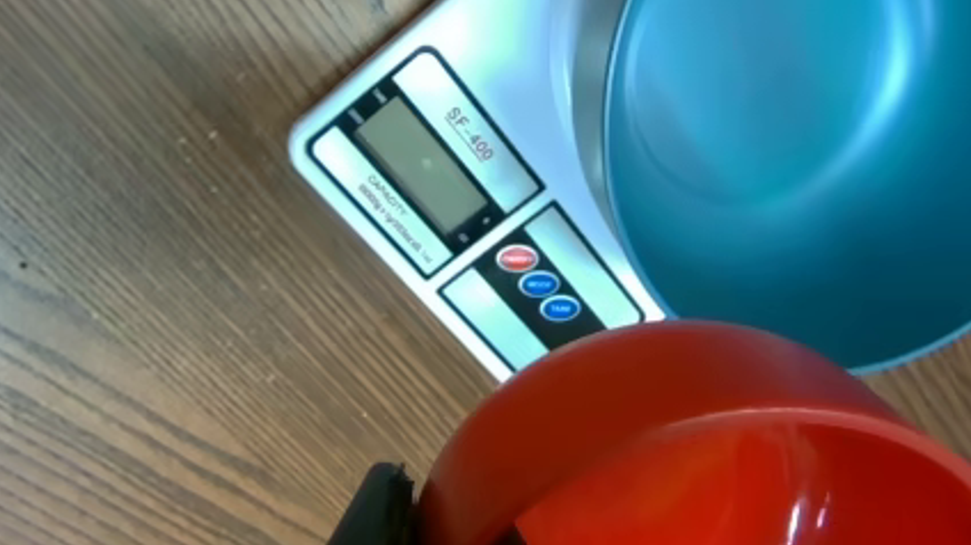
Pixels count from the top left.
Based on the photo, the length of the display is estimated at 51 millimetres.
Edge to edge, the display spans 20 millimetres.
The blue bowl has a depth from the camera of 251 millimetres.
